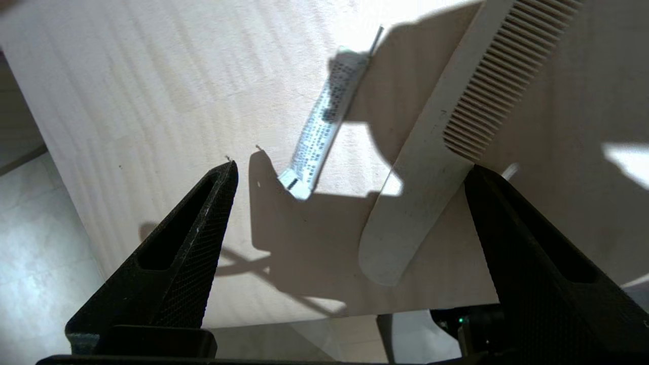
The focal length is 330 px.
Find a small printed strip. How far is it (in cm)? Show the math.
Pixel: (325, 122)
Endpoints: (291, 194), (355, 52)
Apparent size = sqrt((355 - 291)^2 + (194 - 52)^2) = 156 px
Real size: about 6.2 cm
Distance from the camera = focal length * real size / apparent size = 330 * 6.2 / 156 = 13.1 cm
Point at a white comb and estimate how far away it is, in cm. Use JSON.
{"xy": [431, 152], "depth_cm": 12.0}
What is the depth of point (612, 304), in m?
0.07
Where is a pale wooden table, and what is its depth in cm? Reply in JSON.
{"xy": [127, 92], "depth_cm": 15.0}
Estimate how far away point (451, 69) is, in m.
0.11
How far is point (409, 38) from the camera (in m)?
0.11
